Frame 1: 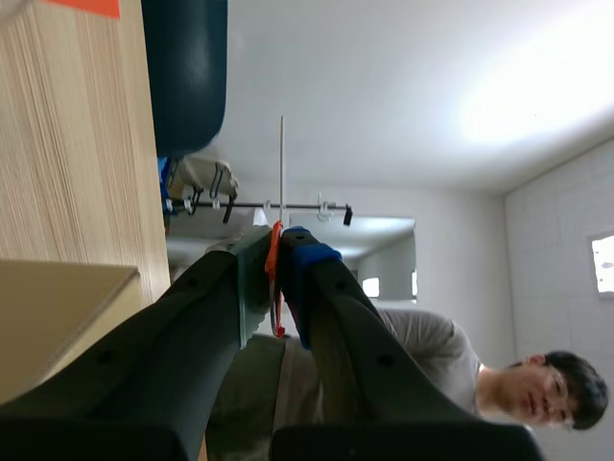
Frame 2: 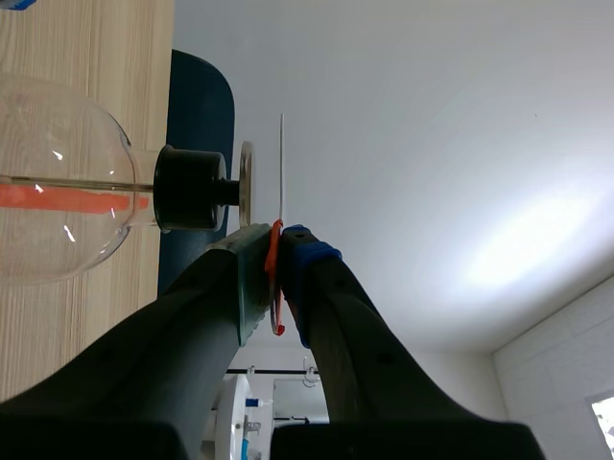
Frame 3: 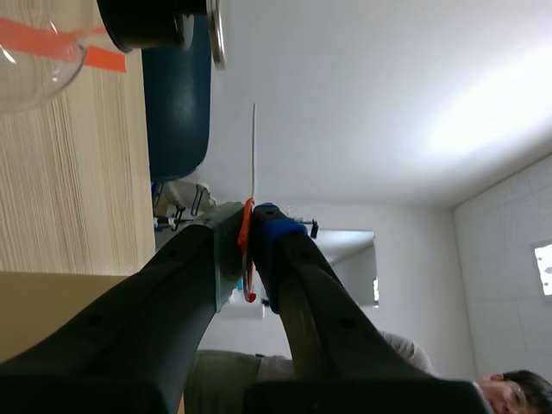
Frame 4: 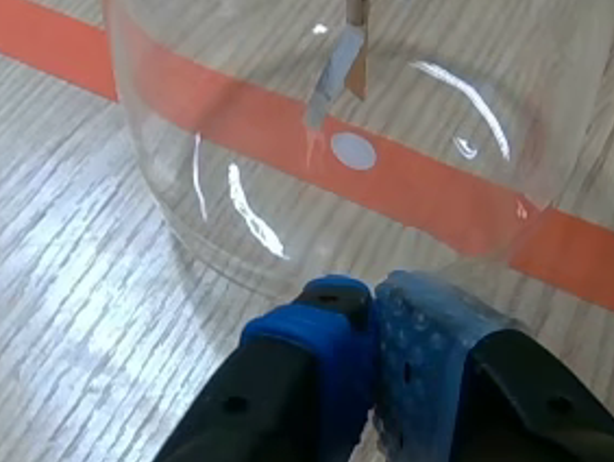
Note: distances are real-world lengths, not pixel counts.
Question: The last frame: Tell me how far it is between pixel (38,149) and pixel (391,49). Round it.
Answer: distance from pixel (38,149) to pixel (391,49) is roughly 0.1 m

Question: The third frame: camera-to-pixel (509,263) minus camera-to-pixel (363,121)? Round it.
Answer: From the viewpoint, pixel (509,263) is farther than pixel (363,121) by approximately 0.5 m.

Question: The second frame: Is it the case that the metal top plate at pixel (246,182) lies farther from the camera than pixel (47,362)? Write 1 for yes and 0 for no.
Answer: 0

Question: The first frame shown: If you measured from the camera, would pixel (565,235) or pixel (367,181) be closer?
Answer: Of pixel (565,235) and pixel (367,181), the one in front from the camera's view is pixel (565,235).

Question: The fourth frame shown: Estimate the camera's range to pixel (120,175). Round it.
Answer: Pixel (120,175) lies at roughly 0.2 m from the camera.

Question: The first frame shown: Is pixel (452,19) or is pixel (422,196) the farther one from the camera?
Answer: Of the two, pixel (452,19) and pixel (422,196), the farther is pixel (422,196).

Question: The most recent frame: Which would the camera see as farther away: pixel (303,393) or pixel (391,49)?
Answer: For pixel (303,393) versus pixel (391,49), the deeper object is pixel (391,49).

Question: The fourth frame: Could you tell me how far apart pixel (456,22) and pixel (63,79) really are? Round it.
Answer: The Euclidean distance from pixel (456,22) to pixel (63,79) measures 0.1 m.

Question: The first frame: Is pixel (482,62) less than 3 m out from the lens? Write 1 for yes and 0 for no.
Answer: 1

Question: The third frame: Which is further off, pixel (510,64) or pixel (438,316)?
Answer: Of pixel (510,64) and pixel (438,316), the more distant from the viewpoint is pixel (438,316).

